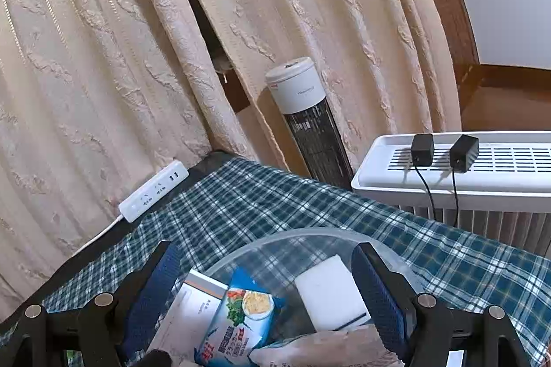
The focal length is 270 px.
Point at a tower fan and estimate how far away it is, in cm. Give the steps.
Position in the image: (307, 120)
Edges: (292, 136), (334, 119)
Span in the image = √((334 − 292)² + (136 − 119)²) = 45 px
True span ≈ 11.3 cm
Distance = focal length × true span ÷ span in the image = 270 × 11.3 ÷ 45 = 67.8 cm
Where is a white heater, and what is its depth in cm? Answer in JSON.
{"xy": [482, 177], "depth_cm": 36.4}
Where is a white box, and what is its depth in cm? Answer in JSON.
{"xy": [184, 313], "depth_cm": 20.5}
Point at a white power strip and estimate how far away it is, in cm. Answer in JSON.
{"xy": [154, 194], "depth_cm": 58.5}
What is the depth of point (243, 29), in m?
0.618
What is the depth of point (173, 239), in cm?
41.5
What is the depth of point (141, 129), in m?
0.553
